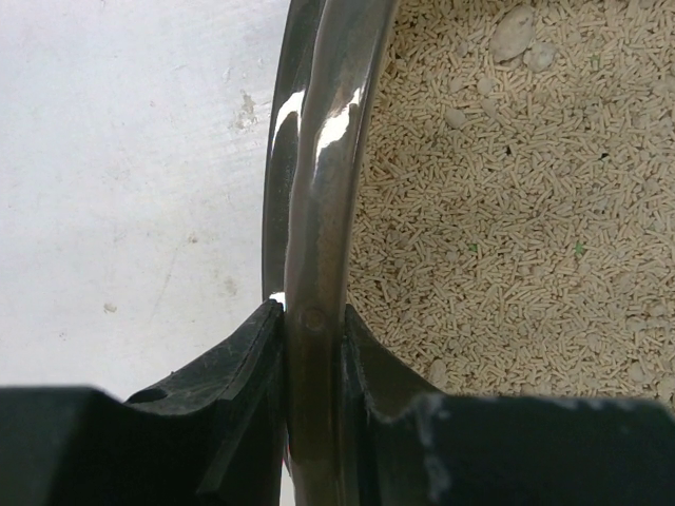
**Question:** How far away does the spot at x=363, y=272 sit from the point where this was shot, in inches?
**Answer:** 8.6 in from the camera.

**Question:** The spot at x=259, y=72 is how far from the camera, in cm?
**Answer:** Estimated at 21.4 cm.

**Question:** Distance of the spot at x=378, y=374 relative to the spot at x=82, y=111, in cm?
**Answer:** Straight line: 22.7 cm.

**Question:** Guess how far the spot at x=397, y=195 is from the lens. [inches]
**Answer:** About 8.3 in.

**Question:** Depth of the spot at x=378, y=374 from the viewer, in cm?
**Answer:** The depth is 8.6 cm.

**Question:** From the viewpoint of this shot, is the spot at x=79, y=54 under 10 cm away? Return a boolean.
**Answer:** false

